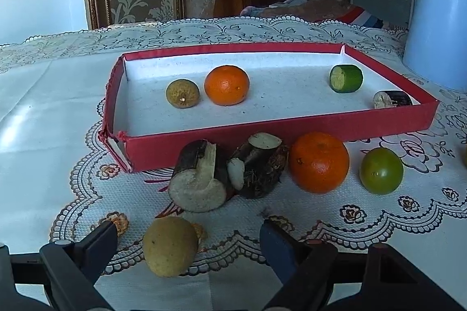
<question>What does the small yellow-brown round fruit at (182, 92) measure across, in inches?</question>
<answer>1.2in.</answer>
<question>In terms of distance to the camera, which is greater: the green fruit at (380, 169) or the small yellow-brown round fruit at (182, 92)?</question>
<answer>The small yellow-brown round fruit.</answer>
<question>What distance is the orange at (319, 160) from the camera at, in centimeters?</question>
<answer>18.2cm.</answer>
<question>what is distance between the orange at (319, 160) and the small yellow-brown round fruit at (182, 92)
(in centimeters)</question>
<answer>14.4cm.</answer>
